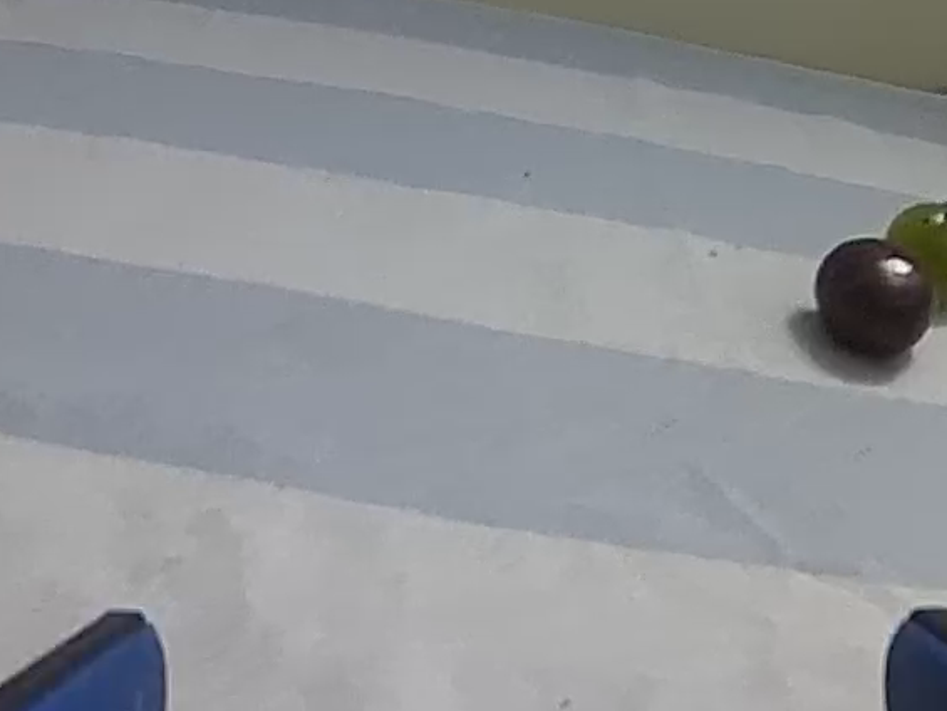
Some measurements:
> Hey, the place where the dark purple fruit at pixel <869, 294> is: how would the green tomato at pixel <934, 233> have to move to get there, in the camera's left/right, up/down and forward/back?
Left: 1 inch; down: 1 inch; back: 1 inch.
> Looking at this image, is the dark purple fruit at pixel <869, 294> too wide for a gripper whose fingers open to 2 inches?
No.
